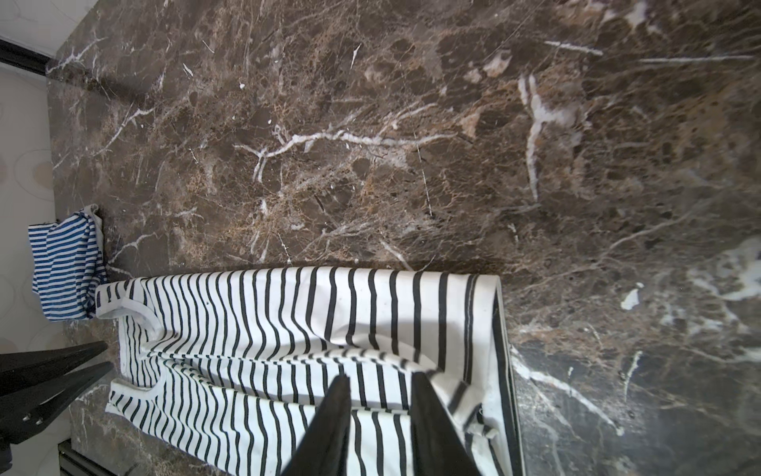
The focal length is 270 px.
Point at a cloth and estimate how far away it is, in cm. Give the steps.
Position in the image: (67, 243)
Edge pixels: (64, 221), (72, 319)
Span in the image = √((72 - 64)² + (319 - 221)²) = 98 px
Physical span ≈ 14.6 cm
Depth = focal length × physical span / span in the image = 270 × 14.6 / 98 = 40.2 cm
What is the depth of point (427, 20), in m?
0.188
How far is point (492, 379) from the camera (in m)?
0.161
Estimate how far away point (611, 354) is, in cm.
14.6
